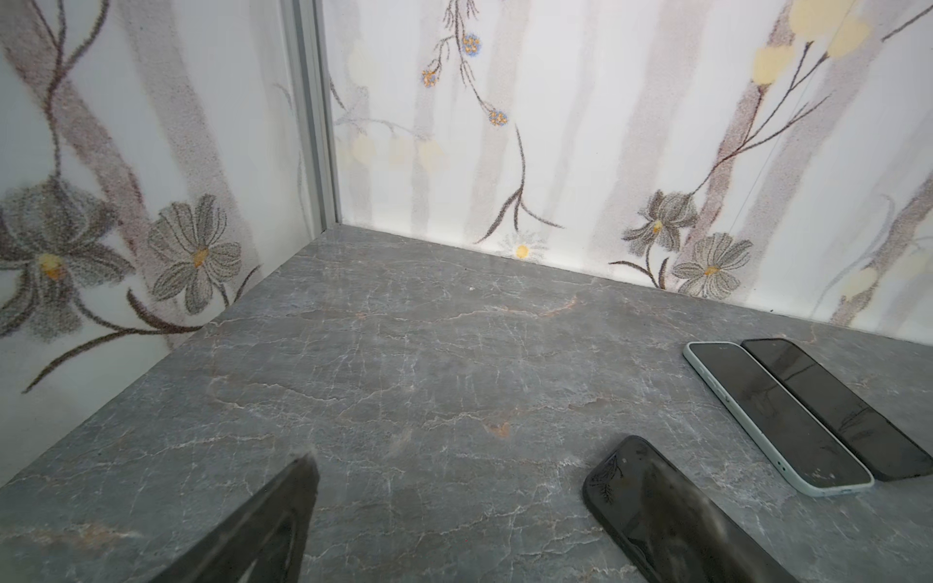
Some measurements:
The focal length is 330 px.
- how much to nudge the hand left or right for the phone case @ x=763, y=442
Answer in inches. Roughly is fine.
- Right by 10 inches
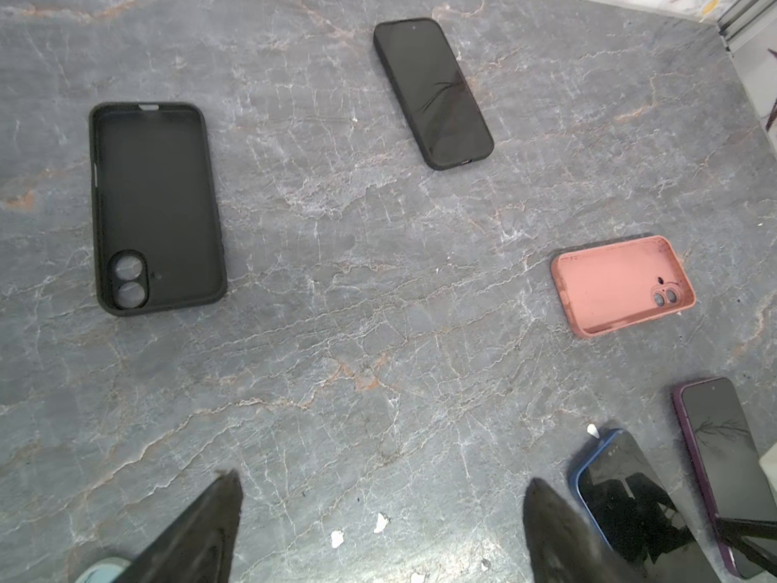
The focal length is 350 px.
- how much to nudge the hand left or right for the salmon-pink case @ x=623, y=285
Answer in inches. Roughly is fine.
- Right by 9 inches
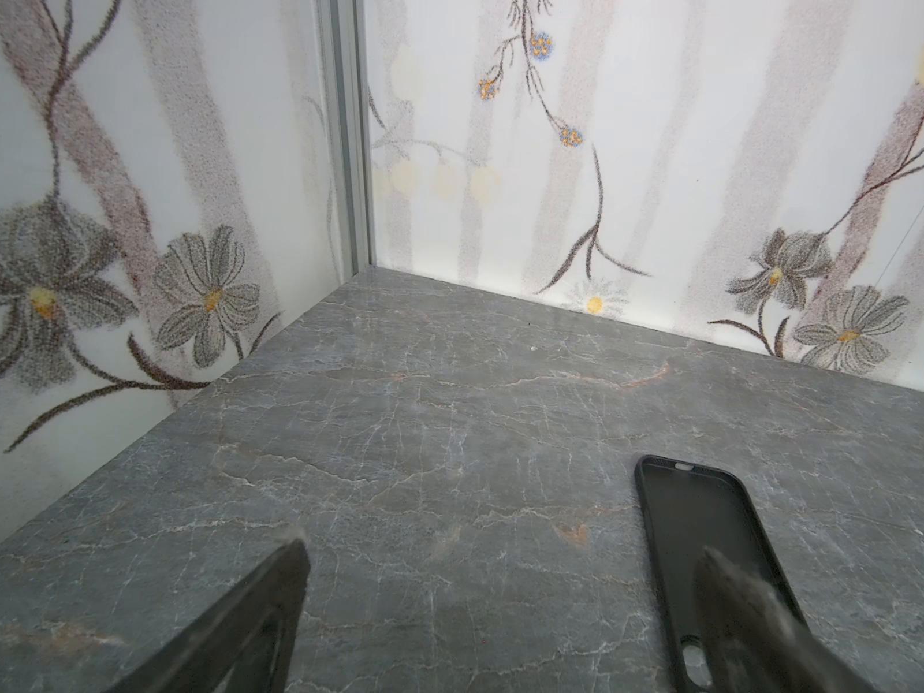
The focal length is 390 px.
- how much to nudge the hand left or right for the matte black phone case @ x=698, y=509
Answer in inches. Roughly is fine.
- Right by 5 inches
